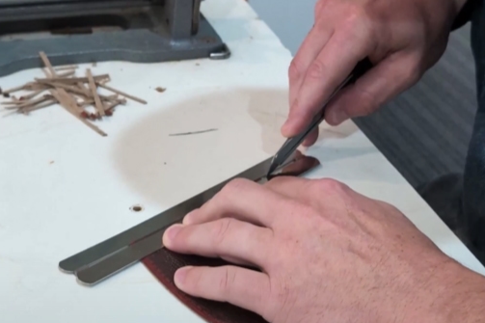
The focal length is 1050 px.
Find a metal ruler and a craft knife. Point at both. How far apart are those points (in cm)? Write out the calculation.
Metal ruler: pixel (157, 227), depth ≈ 65.5 cm
Craft knife: pixel (316, 119), depth ≈ 71.1 cm
Difference in the image plane ≈ 12.4 cm
Depth difference = 71.1 - 65.5 = 5.6 cm
Straight-line distance = sqrt(difference in the image plane^2 + depth difference^2) = sqrt(12.4^2 + 5.6^2) = 13.6 cm
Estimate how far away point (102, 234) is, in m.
0.65
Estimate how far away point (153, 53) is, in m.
0.83
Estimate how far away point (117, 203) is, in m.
0.68
